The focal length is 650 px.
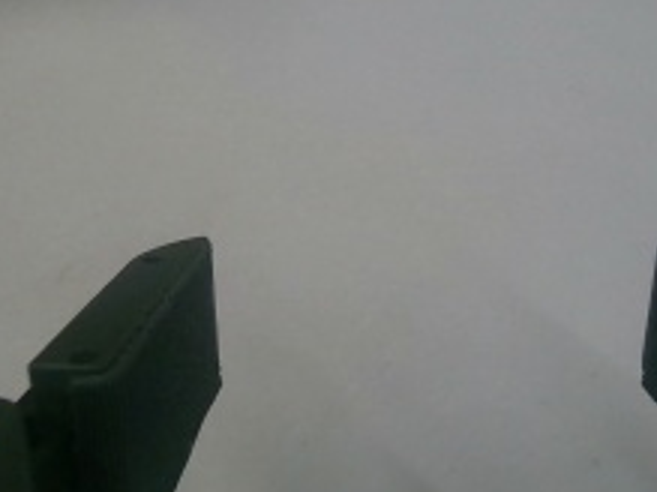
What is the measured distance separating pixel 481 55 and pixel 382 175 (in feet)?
0.26

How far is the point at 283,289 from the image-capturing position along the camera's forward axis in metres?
0.18

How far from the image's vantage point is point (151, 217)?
7.76 inches

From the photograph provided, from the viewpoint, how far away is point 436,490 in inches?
5.43

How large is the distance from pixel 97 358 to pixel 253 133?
0.535 ft

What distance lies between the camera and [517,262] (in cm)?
17.9

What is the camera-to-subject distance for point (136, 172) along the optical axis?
0.691 feet

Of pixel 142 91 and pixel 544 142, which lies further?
pixel 142 91

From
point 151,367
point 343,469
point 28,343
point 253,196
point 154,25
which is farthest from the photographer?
point 154,25

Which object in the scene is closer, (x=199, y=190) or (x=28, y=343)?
(x=28, y=343)

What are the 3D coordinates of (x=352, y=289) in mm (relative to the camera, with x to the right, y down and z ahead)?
(7, 12, 175)

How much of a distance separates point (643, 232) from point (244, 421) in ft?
0.41

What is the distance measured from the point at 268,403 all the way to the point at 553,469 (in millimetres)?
65

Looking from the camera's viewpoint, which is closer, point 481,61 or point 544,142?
point 544,142

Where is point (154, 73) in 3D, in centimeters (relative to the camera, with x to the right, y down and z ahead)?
(-6.6, -6.5, 24.9)

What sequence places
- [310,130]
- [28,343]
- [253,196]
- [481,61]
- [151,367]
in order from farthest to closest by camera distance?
[481,61] > [310,130] > [253,196] > [28,343] > [151,367]

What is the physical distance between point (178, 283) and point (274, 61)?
18.6 cm

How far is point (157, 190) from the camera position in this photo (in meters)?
0.20

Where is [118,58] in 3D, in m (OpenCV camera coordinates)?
(-0.082, -0.073, 0.258)

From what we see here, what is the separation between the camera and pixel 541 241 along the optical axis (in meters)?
0.18

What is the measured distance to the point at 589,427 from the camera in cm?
14.5

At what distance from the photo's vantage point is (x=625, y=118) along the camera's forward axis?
0.22 meters

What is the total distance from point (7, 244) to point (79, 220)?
0.02 metres
